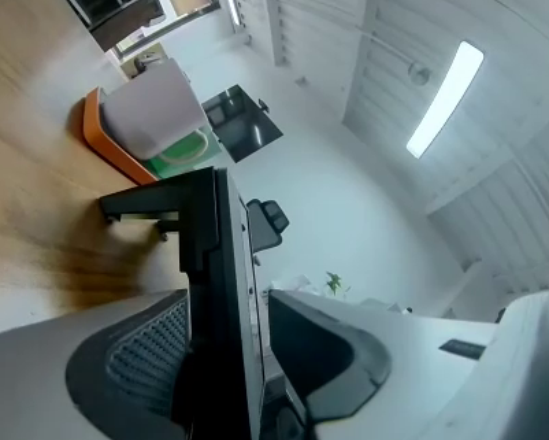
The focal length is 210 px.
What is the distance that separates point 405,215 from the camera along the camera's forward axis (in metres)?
3.358

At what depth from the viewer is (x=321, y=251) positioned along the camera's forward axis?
10.337ft

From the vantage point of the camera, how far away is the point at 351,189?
3.376m

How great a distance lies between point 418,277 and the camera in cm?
314.4

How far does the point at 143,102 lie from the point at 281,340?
0.264 m

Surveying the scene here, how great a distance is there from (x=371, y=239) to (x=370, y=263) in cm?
37.8

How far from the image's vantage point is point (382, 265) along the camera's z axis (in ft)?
10.327

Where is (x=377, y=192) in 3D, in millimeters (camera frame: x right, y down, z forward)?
(1750, -416, 3405)

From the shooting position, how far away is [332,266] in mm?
3112

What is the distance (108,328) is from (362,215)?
140.02 inches

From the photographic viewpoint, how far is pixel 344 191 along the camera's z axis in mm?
3366

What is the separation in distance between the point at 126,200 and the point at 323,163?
357.6cm

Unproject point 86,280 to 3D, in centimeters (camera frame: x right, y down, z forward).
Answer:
(-11.2, 4.3, 9.6)

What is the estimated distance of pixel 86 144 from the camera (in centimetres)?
14.6

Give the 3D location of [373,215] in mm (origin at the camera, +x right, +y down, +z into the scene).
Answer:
(1602, -32, 3312)

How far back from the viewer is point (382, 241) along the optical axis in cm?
323.3
